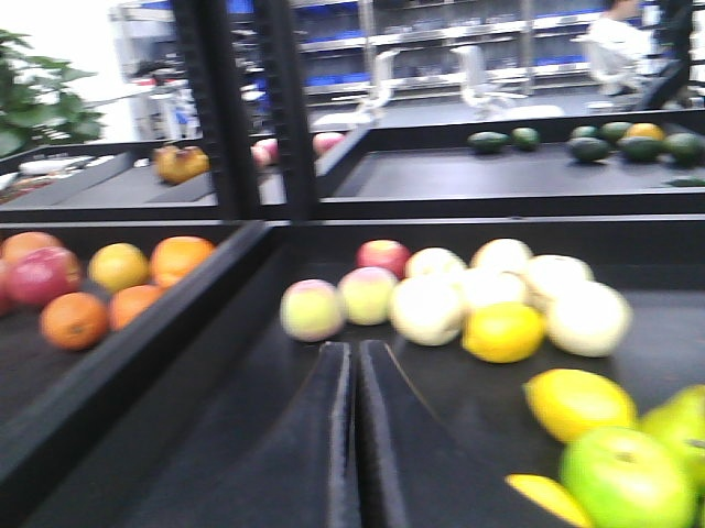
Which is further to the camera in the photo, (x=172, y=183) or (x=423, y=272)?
(x=172, y=183)

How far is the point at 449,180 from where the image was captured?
50.54 inches

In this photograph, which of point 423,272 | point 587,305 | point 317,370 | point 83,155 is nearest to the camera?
point 317,370

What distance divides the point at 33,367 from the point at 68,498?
0.963ft

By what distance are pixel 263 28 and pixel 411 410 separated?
32.65 inches

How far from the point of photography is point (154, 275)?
82.4 cm

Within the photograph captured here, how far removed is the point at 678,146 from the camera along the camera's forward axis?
1.23 meters

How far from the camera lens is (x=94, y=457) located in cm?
49.4

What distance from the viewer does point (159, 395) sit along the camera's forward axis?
1.909ft

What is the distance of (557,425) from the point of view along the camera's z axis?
46.8cm

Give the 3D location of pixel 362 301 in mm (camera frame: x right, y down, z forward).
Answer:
(17, 69, 688)

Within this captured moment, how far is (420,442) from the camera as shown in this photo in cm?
7.8

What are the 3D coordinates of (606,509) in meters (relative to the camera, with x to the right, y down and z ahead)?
(0.170, 0.174, 0.363)

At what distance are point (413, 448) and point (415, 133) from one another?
160.9 cm

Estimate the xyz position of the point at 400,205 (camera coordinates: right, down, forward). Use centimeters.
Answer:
(9.0, -7.5, 95.7)

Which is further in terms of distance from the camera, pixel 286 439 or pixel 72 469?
pixel 72 469

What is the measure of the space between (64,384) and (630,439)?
19.36 inches

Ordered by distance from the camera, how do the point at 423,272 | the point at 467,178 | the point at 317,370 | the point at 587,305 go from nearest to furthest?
1. the point at 317,370
2. the point at 587,305
3. the point at 423,272
4. the point at 467,178

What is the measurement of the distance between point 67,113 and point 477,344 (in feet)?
9.00

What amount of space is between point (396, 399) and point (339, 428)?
1.2 centimetres

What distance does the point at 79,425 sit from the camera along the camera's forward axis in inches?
19.16

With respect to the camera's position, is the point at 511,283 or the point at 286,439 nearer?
the point at 286,439

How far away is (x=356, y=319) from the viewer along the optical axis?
2.299 feet
